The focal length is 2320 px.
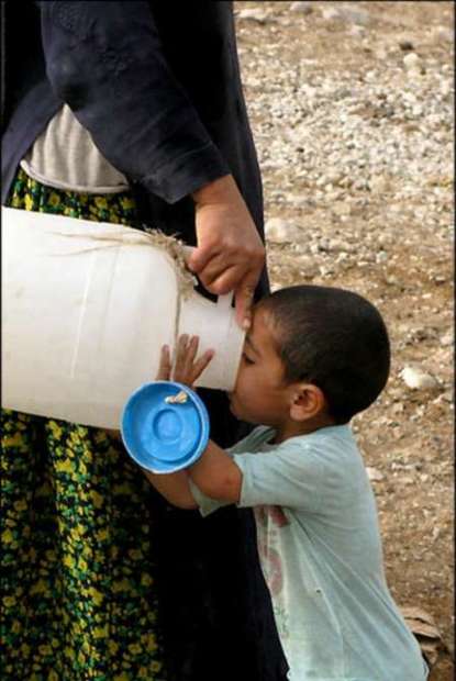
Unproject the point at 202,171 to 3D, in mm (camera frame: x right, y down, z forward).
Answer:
(-33, -218, 2997)

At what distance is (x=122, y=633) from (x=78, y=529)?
24cm

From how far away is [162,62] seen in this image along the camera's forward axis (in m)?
2.97

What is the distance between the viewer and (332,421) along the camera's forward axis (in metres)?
3.31

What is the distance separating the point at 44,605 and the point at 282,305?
757 mm

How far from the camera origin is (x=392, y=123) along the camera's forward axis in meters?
9.73

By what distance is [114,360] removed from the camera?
3004mm

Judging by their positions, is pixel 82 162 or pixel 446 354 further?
pixel 446 354

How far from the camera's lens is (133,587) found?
11.9 ft

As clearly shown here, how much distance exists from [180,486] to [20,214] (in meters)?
0.45

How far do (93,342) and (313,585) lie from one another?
617 millimetres

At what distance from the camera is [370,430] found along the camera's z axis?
6.34m

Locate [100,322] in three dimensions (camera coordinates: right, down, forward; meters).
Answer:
(-0.16, -0.02, 2.96)

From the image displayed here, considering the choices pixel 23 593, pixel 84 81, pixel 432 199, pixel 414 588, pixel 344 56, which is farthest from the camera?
pixel 344 56

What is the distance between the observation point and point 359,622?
11.4 feet

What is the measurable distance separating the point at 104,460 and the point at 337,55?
7514 mm

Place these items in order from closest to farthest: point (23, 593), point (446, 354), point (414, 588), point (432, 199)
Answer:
point (23, 593) → point (414, 588) → point (446, 354) → point (432, 199)

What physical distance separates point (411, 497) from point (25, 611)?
2.41m

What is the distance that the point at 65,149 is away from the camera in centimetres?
321

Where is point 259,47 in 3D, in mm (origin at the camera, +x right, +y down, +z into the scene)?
(146, -1345, 10663)

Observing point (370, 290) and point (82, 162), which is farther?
point (370, 290)

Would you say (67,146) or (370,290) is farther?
(370,290)

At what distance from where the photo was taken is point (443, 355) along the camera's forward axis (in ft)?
22.9
